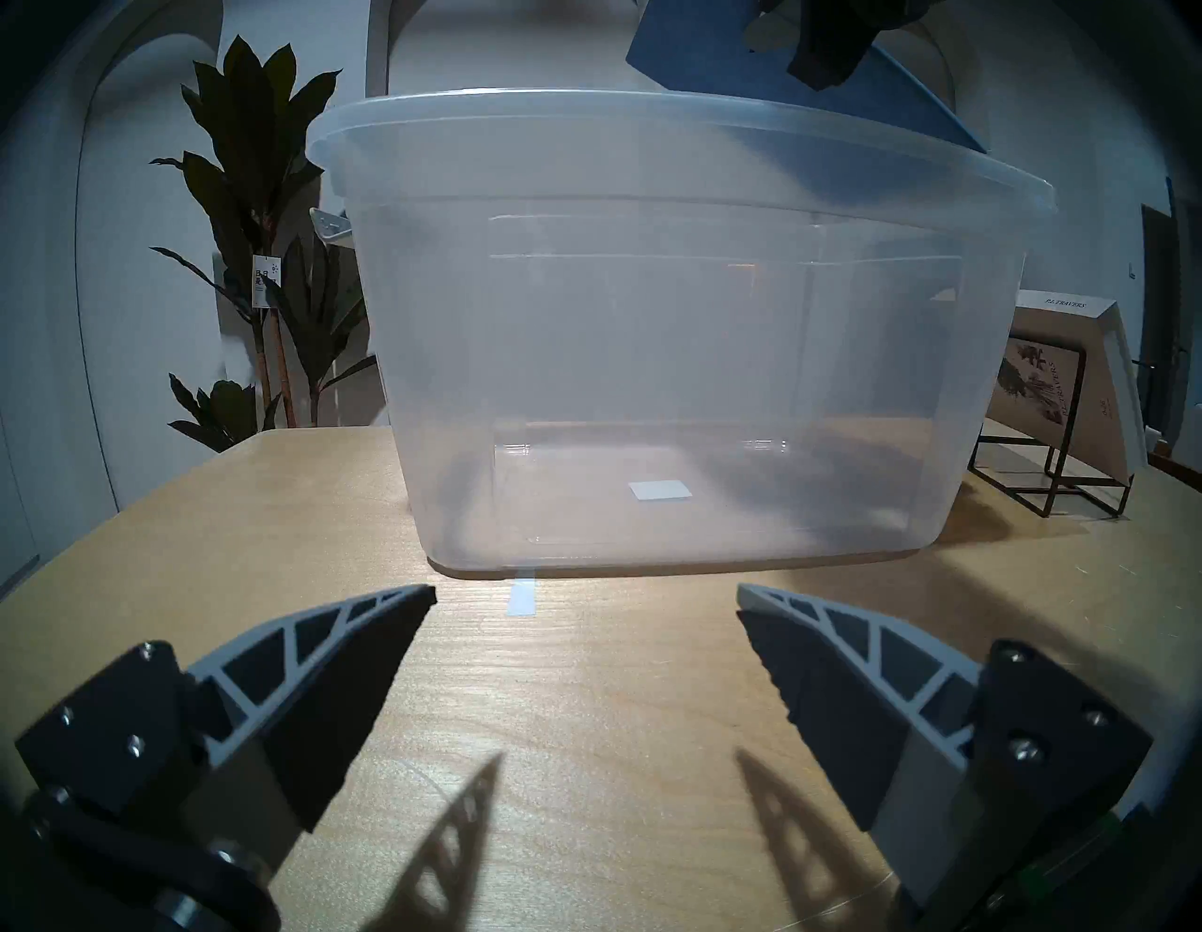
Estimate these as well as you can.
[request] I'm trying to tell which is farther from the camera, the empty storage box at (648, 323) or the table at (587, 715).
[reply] the empty storage box
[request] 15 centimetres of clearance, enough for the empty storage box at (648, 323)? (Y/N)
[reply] N
